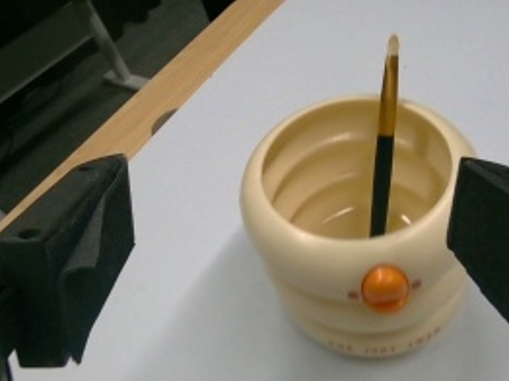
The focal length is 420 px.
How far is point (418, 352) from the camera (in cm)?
21.1
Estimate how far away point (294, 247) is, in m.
0.161
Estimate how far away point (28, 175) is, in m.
1.577
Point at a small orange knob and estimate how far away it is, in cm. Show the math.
Position in the image: (385, 286)
Edges: (362, 288), (410, 288)
Size in the image = 410 - 362 = 48 px
Actual size ≈ 1.7 cm
Distance = focal length · actual size / size in the image = 420 · 1.7 / 48 = 14.9 cm
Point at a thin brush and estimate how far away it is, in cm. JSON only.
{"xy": [387, 131], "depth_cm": 18.7}
